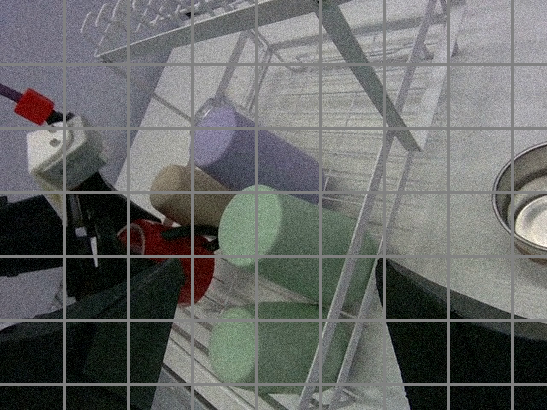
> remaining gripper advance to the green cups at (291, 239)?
About 4.9 cm, forward only.
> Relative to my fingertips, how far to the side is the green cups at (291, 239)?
Probably 0.9 cm right.
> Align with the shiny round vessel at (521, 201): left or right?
Right, as far as I can tell.
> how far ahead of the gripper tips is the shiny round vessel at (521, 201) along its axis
Still 9.8 cm.
